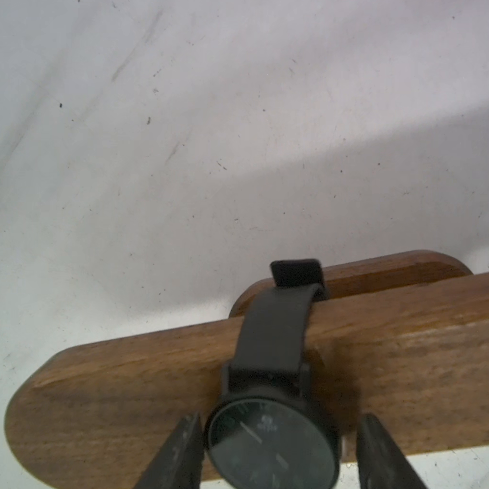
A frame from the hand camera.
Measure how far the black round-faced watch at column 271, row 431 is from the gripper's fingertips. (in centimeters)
approx. 0.9 cm
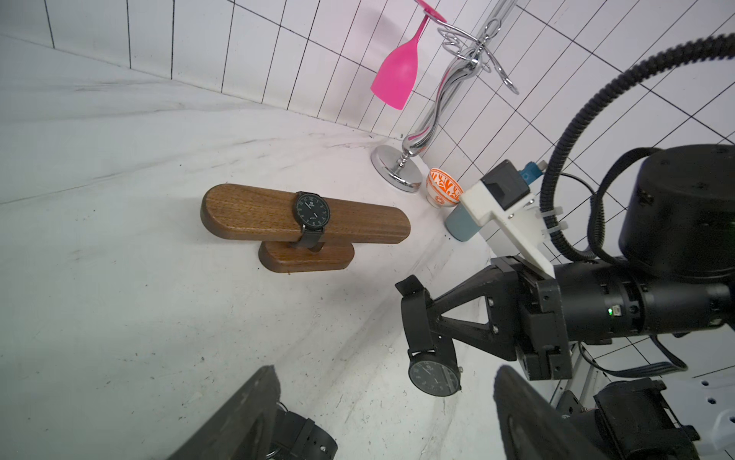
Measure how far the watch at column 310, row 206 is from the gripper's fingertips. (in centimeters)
approx. 21.1 cm
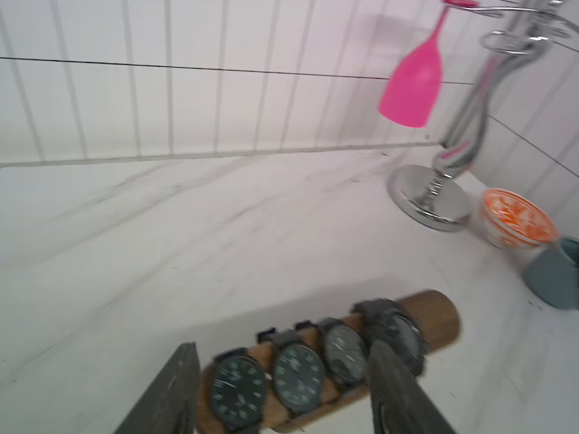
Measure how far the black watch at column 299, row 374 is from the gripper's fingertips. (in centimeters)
approx. 14.9 cm
